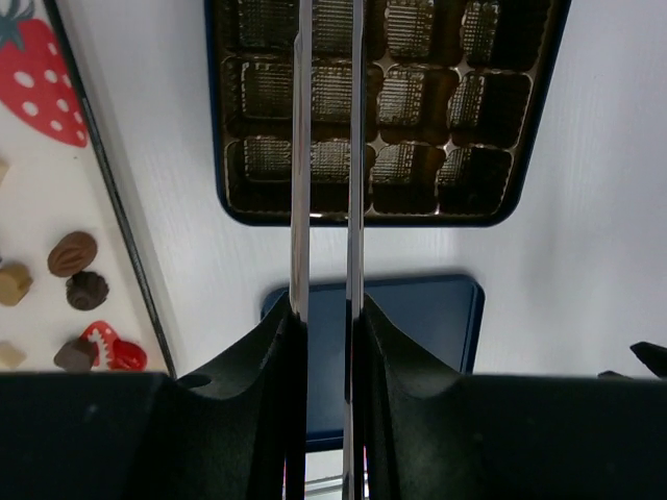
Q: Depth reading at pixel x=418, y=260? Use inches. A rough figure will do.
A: about 13 in
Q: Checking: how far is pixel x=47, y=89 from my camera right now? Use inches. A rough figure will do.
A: about 10 in
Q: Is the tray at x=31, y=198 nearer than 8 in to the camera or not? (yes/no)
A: no
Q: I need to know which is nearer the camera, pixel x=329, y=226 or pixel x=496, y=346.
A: pixel x=329, y=226
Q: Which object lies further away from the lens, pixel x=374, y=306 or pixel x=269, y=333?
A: pixel x=374, y=306
